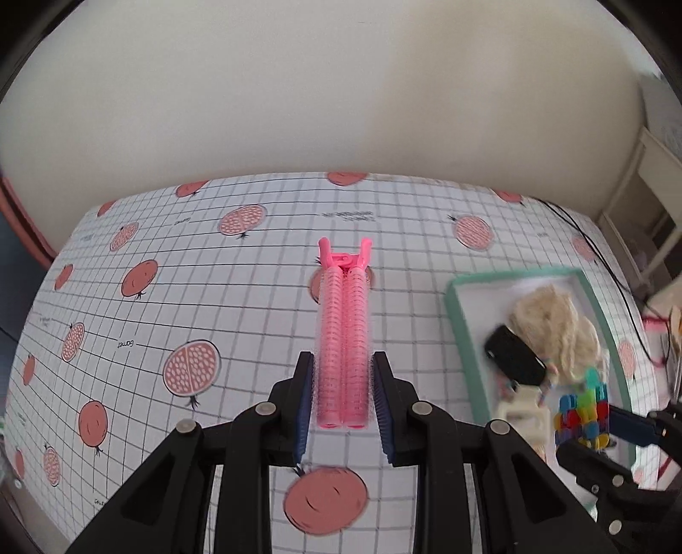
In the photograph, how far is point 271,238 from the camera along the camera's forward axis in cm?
33.6

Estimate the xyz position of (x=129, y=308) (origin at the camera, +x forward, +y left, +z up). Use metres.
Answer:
(0.291, 0.306, -0.022)

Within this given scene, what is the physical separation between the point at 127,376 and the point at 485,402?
0.39 metres

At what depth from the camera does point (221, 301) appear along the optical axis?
0.934ft

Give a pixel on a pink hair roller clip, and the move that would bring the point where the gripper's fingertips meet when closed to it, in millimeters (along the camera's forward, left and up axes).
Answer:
(343, 336), offset (-11, -2, 15)

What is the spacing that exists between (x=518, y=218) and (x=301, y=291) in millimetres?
363

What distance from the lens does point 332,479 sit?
17.0cm

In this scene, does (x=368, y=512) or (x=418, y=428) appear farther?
(x=368, y=512)

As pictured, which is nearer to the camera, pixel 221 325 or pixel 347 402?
pixel 347 402

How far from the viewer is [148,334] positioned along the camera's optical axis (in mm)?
267

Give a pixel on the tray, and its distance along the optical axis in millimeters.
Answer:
[462,336], 229 millimeters

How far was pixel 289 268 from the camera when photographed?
0.30 meters

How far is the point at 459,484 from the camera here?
0.136 ft

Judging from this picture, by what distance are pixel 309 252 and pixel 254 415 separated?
26.1cm

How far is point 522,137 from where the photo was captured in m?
0.37

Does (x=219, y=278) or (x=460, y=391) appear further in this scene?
(x=219, y=278)

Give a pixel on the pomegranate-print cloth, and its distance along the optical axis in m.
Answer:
(170, 298), 0.294 m

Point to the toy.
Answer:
(582, 416)

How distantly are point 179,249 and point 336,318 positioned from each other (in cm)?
33.6

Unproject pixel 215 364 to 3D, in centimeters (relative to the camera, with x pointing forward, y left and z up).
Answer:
(23.8, 12.6, -7.2)

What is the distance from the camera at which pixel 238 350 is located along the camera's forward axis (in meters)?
0.24
